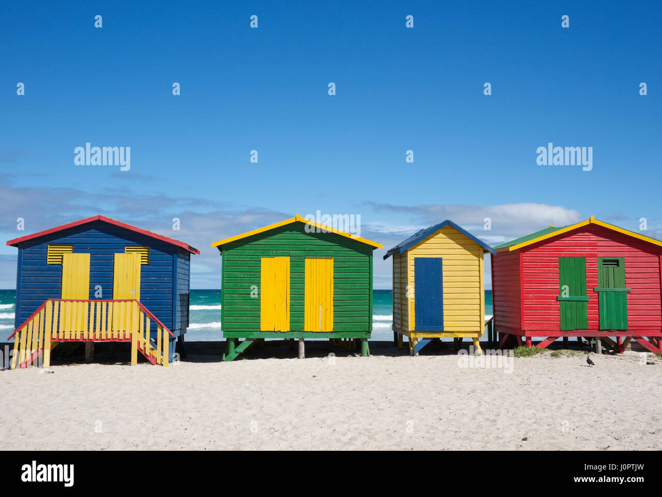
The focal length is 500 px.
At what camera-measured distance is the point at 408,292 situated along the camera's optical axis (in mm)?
16117

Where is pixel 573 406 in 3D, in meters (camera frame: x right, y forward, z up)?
(4.64, 9.48, -3.03)

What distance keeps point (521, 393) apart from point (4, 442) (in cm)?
955

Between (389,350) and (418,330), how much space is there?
214cm

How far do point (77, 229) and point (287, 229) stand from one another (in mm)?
6533

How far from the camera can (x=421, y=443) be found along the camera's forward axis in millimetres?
7242

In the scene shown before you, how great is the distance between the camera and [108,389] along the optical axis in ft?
36.6

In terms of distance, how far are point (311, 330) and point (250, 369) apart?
8.53 ft

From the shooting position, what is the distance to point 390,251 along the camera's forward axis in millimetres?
18290

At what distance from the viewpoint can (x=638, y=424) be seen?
828cm

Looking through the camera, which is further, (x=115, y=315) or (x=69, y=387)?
(x=115, y=315)

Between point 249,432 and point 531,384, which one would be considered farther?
point 531,384

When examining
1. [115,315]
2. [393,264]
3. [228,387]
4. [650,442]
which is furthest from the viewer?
[393,264]

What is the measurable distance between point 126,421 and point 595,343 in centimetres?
1536

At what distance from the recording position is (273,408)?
9.39m

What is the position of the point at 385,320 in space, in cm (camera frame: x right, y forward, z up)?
(536, 4895, -713)

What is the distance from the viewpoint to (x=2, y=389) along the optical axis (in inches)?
443

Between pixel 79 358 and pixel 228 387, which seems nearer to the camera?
pixel 228 387

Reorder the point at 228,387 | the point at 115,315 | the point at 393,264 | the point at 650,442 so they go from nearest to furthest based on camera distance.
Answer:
1. the point at 650,442
2. the point at 228,387
3. the point at 115,315
4. the point at 393,264

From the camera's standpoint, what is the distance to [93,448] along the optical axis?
7.09 meters
